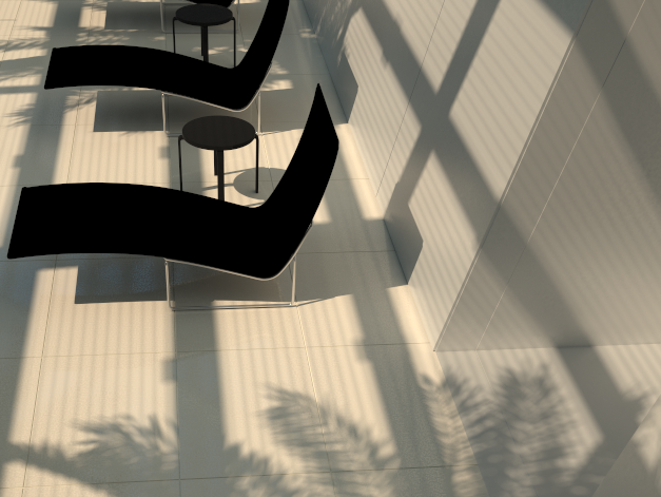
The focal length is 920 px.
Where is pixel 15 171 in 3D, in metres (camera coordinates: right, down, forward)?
(-2.57, -0.62, 7.64)

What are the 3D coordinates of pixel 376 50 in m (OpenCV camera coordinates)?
(0.38, -1.62, 8.31)

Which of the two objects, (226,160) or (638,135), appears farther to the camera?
(226,160)

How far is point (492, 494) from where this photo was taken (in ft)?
15.8

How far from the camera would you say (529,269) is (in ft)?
18.6

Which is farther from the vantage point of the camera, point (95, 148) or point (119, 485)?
point (95, 148)

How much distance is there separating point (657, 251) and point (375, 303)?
178 centimetres

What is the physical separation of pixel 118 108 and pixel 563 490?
5696mm

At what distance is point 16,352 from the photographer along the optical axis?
560cm

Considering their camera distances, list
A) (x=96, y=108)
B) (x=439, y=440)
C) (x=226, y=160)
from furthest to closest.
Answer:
1. (x=96, y=108)
2. (x=226, y=160)
3. (x=439, y=440)

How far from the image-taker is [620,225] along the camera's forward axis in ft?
18.3

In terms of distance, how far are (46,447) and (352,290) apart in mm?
2436

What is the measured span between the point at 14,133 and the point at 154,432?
4157mm

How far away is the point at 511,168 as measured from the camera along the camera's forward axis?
5326 millimetres

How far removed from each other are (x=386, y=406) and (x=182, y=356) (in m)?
1.31

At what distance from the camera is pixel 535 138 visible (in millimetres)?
5225

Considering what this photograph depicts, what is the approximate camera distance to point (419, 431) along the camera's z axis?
5214mm

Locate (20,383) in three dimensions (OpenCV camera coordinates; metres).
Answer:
(-1.84, 0.78, 5.35)

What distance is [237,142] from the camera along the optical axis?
23.3 feet

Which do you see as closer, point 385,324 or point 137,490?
point 137,490

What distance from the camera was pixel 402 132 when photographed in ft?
23.8

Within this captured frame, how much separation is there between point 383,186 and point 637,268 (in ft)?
7.58

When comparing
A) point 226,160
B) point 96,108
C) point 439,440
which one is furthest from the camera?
point 96,108
